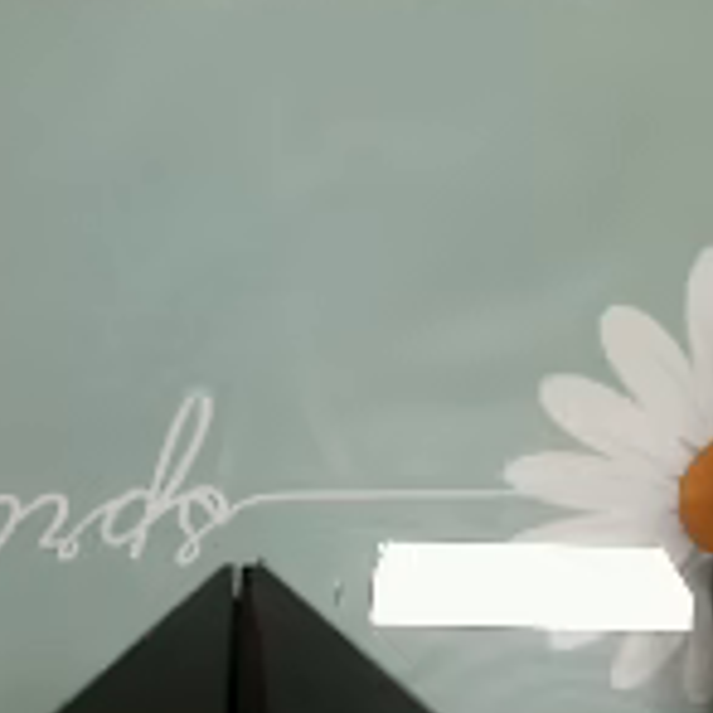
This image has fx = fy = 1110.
Range to point x=565, y=642 in centimetres? Tell me briefly. Point x=565, y=642 is at a depth of 28.8 cm.
point x=438, y=143 vs point x=332, y=608, which is further away
Answer in a sentence. Of the two, point x=438, y=143 and point x=332, y=608, the farther is point x=332, y=608.
Estimate depth: point x=589, y=172. Report lengths in centimetres. Answer in a sentence. From the viewpoint of this photo, point x=589, y=172 is 24.1 cm away.
whether point x=206, y=31 is farther from the viewer than point x=662, y=332 Nope
Depth to point x=50, y=172, please. Report lengths in centimetres. Tell me briefly. The scene depth at point x=50, y=172 is 22.8 cm.
How far is point x=50, y=172 from point x=565, y=642 in centimetres? Tell me briefly. The distance from point x=50, y=172 to point x=565, y=642 is 17.1 cm.
